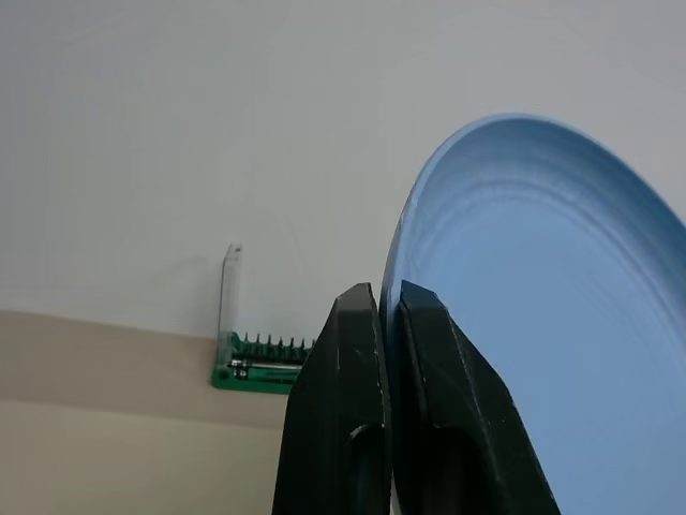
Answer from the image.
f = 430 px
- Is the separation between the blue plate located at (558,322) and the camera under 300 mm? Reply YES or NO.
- YES.
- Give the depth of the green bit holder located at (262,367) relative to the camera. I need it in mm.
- About 548 mm.
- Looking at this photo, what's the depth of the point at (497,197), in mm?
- About 158 mm.
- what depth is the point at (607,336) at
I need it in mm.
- About 172 mm.
